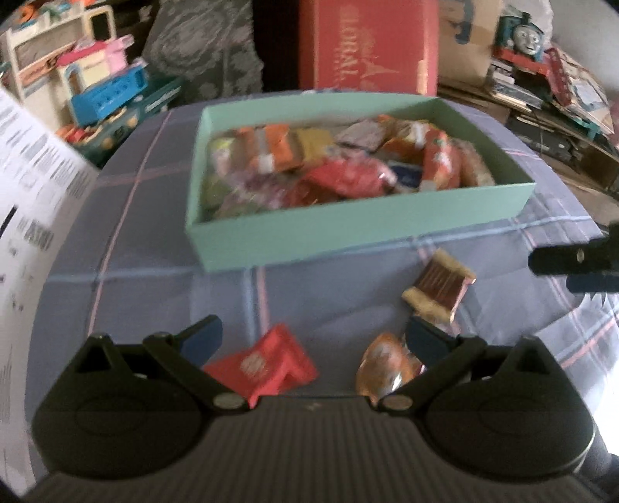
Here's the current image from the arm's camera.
Prompt: What is the true 3D distance from the orange wrapper at column 387, row 368 to the green box at column 359, row 228?
Response: Just about 122 mm.

Prompt: For my depth test, please say which of pixel column 491, row 157 and the orange wrapper at column 387, row 368 is the farther object.
Response: Pixel column 491, row 157, it's more distant.

Prompt: How far away from the viewer does the brown-and-tan packet at column 439, row 290 sit?
Response: The depth is 231 mm.

Prompt: Along the viewing direction, how far away is the green box at column 359, row 228?
Response: The depth is 248 mm.

Prompt: How far would I have to move to get from the brown-and-tan packet at column 439, row 290 to the blue plaid cloth at column 154, row 278 in a straight line?
Response: The distance is about 256 mm.

Prompt: Determine whether the red packet at column 267, row 365 or the red carton at column 367, row 46 is closer to the camera.
Response: The red packet, I think.

Prompt: What distance is pixel column 179, row 82 from the camera at?
Response: Somewhere near 805 mm.

